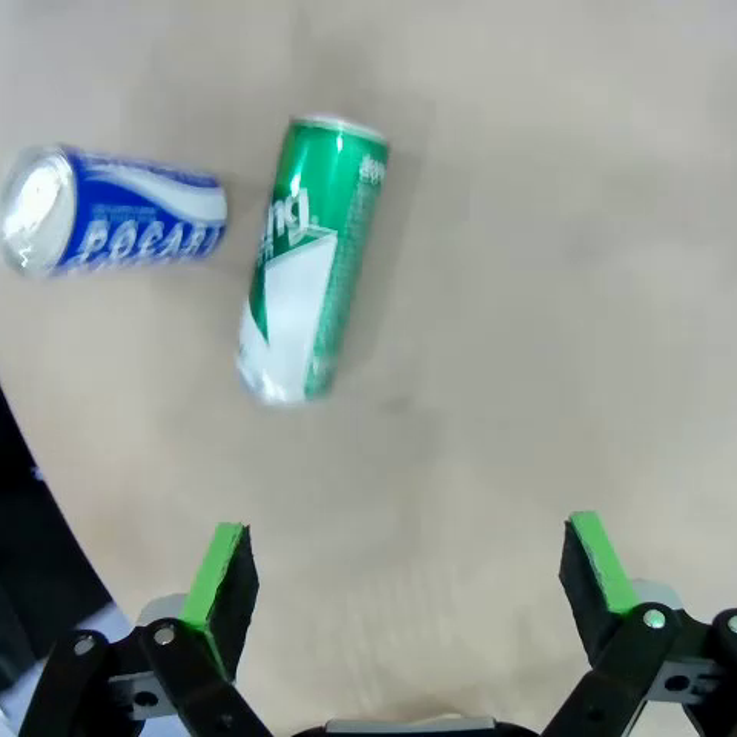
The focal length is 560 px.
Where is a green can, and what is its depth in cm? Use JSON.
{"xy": [330, 169], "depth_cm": 23.4}
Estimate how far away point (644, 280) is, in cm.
27.0
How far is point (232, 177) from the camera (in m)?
0.29
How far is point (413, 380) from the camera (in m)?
0.30
